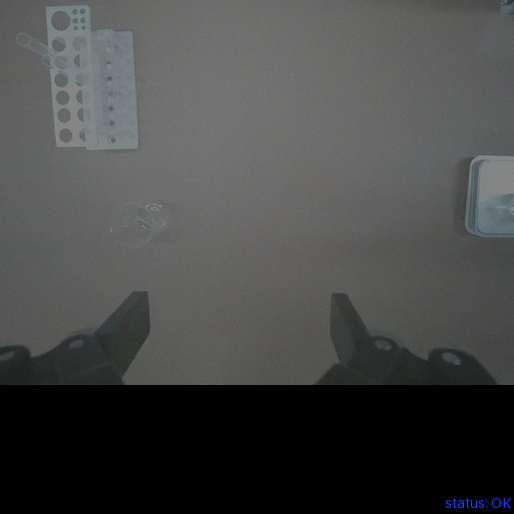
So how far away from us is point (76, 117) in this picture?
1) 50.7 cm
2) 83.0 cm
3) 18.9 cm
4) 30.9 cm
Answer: 1
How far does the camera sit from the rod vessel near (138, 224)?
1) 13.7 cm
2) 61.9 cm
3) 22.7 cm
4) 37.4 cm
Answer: 2
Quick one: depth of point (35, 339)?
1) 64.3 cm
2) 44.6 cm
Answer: 1
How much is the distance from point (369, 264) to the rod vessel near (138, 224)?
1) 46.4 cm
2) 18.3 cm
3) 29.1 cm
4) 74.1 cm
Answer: 1
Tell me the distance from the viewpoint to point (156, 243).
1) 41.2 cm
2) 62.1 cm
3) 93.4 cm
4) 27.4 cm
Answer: 2
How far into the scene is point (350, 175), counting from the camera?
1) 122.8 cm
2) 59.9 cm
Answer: 2
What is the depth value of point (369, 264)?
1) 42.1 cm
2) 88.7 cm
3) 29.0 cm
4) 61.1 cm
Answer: 4
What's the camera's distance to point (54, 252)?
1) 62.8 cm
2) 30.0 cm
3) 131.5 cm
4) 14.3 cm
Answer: 1
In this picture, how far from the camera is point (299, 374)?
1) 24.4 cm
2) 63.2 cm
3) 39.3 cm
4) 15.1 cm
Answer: 2
